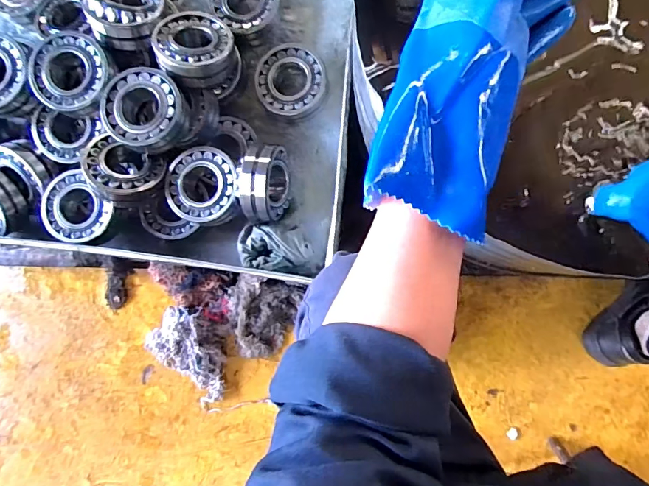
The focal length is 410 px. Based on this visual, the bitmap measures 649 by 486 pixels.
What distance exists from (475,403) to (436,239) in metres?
0.643

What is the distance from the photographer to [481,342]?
0.787m

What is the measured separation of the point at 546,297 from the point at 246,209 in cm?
58.3

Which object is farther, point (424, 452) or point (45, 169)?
point (45, 169)

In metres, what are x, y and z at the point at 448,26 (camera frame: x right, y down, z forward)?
(0.073, -0.128, 0.244)

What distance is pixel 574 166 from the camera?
1.571ft

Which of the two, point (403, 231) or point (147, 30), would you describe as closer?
point (403, 231)

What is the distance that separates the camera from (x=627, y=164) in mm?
482

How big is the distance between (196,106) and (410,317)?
502 mm

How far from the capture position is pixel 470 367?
0.786 metres

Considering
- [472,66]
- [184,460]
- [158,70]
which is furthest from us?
[184,460]

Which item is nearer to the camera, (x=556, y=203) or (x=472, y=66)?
(x=472, y=66)

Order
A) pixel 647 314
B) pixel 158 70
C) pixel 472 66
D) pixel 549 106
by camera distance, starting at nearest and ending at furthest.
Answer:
pixel 472 66 < pixel 549 106 < pixel 158 70 < pixel 647 314

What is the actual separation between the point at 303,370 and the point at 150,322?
0.686 metres

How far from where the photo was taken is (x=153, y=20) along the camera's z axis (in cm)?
59.5

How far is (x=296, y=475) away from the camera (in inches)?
8.66

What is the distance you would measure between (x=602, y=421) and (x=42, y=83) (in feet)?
3.534

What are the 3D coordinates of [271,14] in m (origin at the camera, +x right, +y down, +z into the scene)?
(-0.084, -0.361, 0.652)

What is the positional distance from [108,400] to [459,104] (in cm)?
91.3

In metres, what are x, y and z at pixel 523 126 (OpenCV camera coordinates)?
(0.229, -0.135, 0.479)

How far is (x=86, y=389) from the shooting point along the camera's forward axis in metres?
0.884

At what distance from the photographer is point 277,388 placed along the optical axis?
275mm

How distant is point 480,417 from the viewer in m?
0.782
